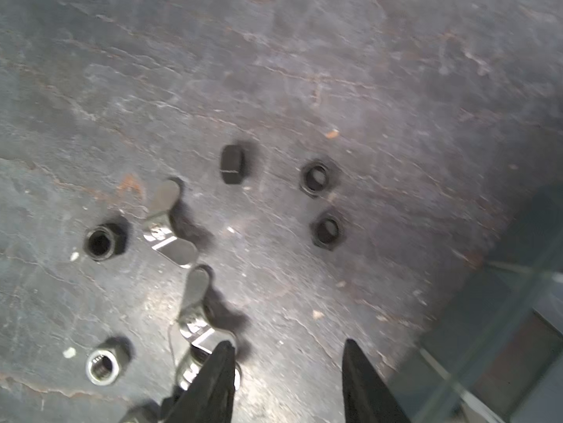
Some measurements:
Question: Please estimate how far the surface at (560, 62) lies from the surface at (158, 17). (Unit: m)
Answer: Approx. 0.273 meters.

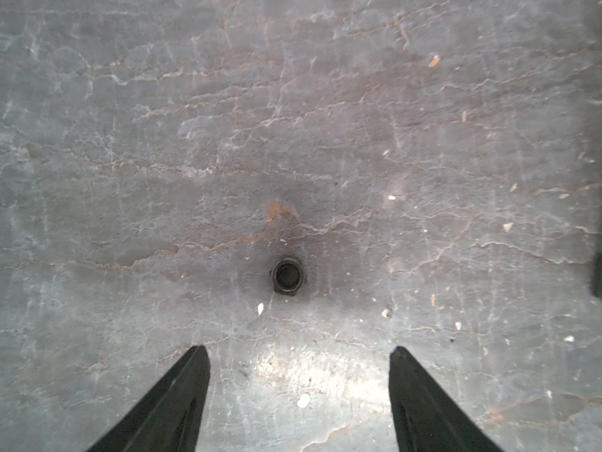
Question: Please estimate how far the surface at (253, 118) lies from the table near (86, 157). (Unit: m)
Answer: Approx. 0.112 meters.

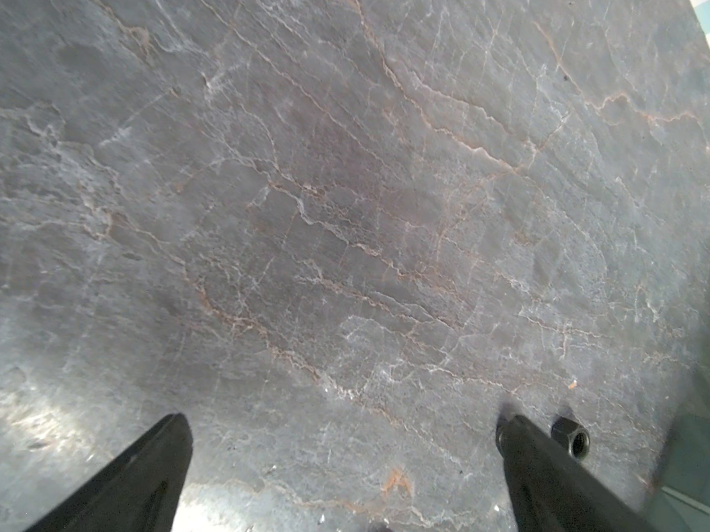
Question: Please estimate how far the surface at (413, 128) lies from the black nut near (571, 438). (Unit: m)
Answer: Approx. 0.199 meters.

